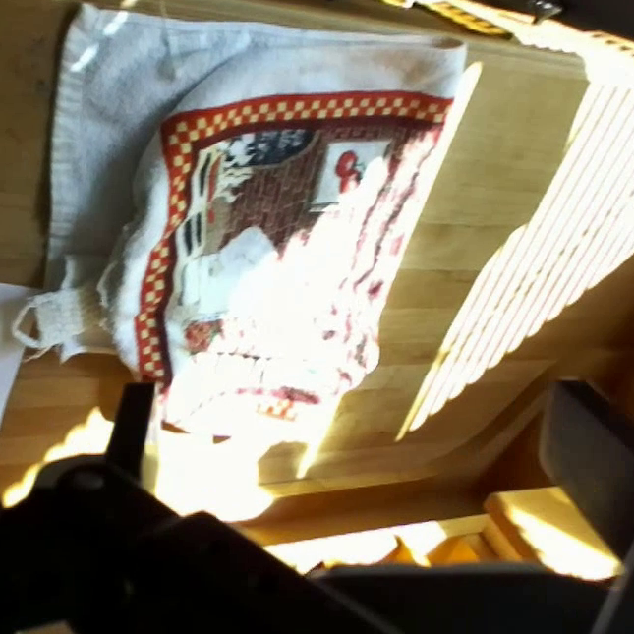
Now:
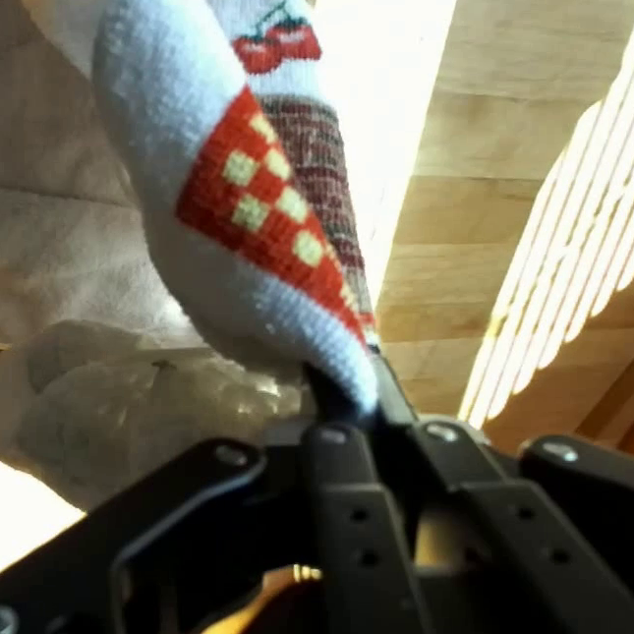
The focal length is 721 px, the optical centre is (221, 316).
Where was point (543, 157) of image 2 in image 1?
[482, 258]
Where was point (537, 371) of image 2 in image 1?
[466, 385]
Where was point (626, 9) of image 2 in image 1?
[546, 174]
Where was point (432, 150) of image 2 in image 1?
[411, 255]
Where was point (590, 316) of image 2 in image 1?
[507, 352]
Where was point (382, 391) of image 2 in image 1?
moved
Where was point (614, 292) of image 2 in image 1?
[525, 337]
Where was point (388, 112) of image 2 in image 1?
[387, 238]
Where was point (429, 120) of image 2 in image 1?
[412, 238]
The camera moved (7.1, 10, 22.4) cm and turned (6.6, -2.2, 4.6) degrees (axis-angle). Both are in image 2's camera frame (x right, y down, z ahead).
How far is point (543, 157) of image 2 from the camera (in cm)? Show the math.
Match in image 1: (482, 258)
Lens distortion: small
With the camera's turn undone = (482, 258) rotated by (-6.6, 2.2, -4.6) degrees = (510, 319)
Parallax in y = 319 − 157 = 162 px
Pixels from centre = 319 − 316 = 3 px
Depth = (focal length × move down − pixels from centre × move ahead) ÷ parallax = (721 × 10 − 3 × 22.4) ÷ 162 = (7210 − 67.2) ÷ 162 = 7142.8 ÷ 162 = 44.1 cm
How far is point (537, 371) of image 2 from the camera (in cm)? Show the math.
Match in image 1: (466, 385)
Lens distortion: small
With the camera's turn undone = (466, 385) rotated by (-6.6, 2.2, -4.6) degrees = (510, 450)
Parallax in y = 450 − 371 = 79 px
Pixels from centre = 450 − 316 = 134 px
Depth = (focal length × move down − pixels from centre × move ahead) ÷ parallax = (721 × 10 − 134 × 22.4) ÷ 79 = (7210 − 3001.6) ÷ 79 = 4208.4 ÷ 79 = 53.3 cm
